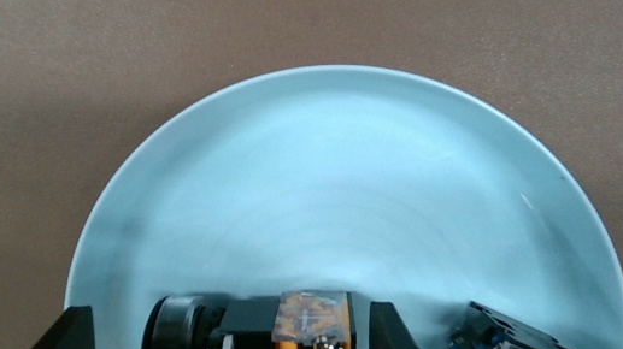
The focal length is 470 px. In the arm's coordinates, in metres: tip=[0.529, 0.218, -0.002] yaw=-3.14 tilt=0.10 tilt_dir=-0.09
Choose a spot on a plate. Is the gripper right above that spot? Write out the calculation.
Plate: at (374, 183)
Going straight down, the gripper lands at: (234, 313)
Offset right in the picture ≈ 0.050 m
Offset up in the picture ≈ 0.045 m
Picture right, in the arm's axes = (cos(yaw), sin(yaw)) = (cos(-3.14), sin(-3.14)) = (-1.000, -0.002)
Picture up, in the arm's axes = (-sin(yaw), cos(yaw)) = (0.002, -1.000)
Move = offset right × picture right + offset up × picture up = 0.050 × (-1.000, -0.002) + 0.045 × (0.002, -1.000) = (-0.050, -0.045) m
New position = tip + move = (0.529, 0.218) + (-0.050, -0.045) = (0.479, 0.173) m
Distance to move = √((-0.050)² + (-0.045)²) = 0.067 m
Lined up (within 0.02 m)? 0.067 ≥ 0.02, so no
